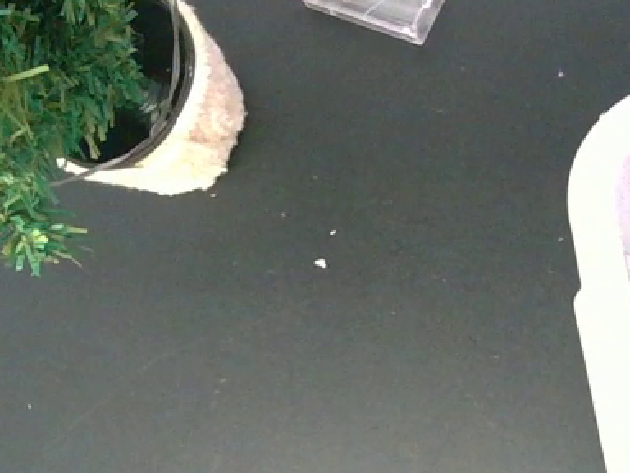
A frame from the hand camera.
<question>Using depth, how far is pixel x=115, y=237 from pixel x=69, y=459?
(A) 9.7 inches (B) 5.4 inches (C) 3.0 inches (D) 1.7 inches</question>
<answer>B</answer>
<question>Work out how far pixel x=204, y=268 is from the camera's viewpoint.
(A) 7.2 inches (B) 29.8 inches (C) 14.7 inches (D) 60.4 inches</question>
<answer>C</answer>
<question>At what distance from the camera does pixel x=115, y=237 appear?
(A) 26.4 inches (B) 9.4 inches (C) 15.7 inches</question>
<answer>C</answer>
